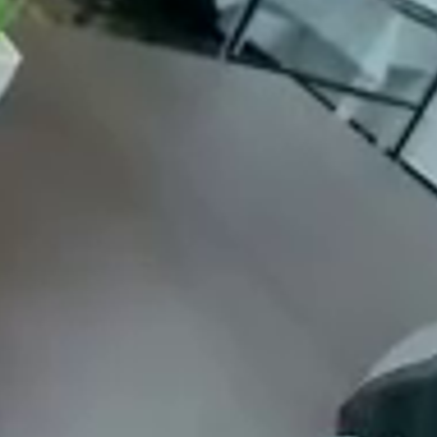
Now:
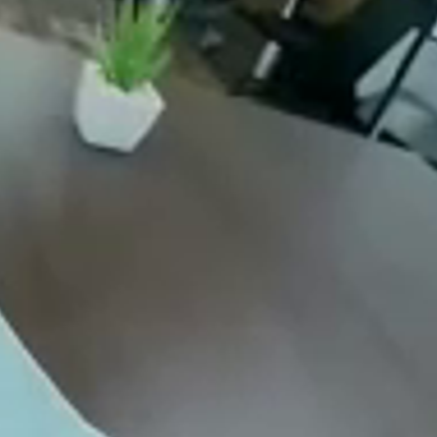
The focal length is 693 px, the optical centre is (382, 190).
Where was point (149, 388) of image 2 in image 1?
[31, 367]
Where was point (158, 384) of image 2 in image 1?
[39, 359]
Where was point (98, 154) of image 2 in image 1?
out of view
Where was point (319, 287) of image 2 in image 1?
[203, 239]
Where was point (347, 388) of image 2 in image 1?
[244, 349]
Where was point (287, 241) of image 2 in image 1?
[164, 191]
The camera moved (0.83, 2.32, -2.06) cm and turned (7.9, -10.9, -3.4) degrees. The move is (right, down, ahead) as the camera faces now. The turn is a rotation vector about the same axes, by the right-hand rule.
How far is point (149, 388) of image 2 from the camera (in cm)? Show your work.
In image 1: (31, 367)
Lens distortion: too large to triangulate
Depth by eye ≈ 30.6 cm
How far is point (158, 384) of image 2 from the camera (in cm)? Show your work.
In image 1: (39, 359)
Lens distortion: too large to triangulate
Depth by eye ≈ 31.2 cm
